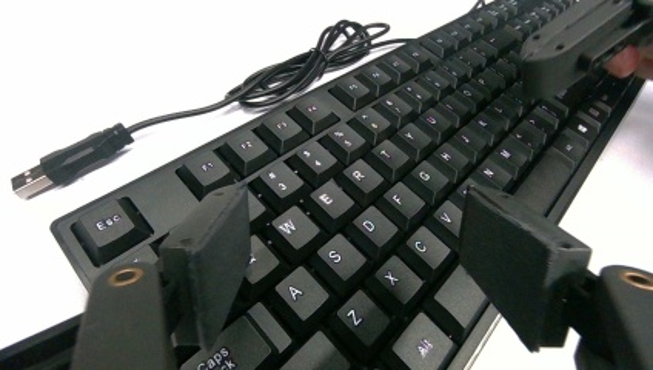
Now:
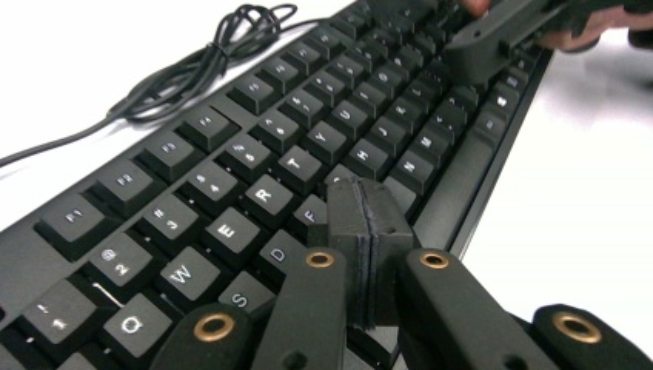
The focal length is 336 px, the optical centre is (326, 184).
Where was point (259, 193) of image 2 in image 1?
[355, 173]
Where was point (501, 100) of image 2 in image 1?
[581, 128]
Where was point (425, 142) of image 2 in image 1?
[505, 154]
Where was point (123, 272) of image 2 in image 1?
hidden
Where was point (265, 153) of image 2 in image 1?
[361, 142]
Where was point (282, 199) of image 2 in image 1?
[374, 181]
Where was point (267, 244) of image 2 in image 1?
[359, 215]
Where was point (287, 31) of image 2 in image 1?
[377, 47]
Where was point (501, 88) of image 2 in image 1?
[582, 117]
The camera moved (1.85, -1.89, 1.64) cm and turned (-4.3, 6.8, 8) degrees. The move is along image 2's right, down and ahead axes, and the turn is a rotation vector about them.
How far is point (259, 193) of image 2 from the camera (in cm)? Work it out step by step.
In image 1: (355, 173)
Lens distortion: small
Without the rotation = (355, 173) rotated by (4.3, -6.8, -8) degrees = (312, 147)
Shift in x = 312 - 259 = 53 px
Pixels from centre = 312 - 326 = -14 px
Depth = (focal length · move right - pixels from centre · move ahead) / shift = (336 · 1.85 - (-14) · 1.64) / 53 = (621.6 - (-22.96)) / 53 = 644.56 / 53 = 12.2 cm
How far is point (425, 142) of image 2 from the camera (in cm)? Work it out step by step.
In image 1: (505, 154)
Lens distortion: small
Without the rotation = (505, 154) rotated by (4.3, -6.8, -8) degrees = (451, 110)
Shift in y = 110 - 142 = -32 px
Pixels from centre = 110 - 184 = -74 px
Depth = (focal length · move down - pixels from centre · move ahead) / shift = (336 · (-1.89) - (-74) · 1.64) / (-32) = (-635.04 - (-121.36)) / (-32) = -513.68 / (-32) = 16.1 cm
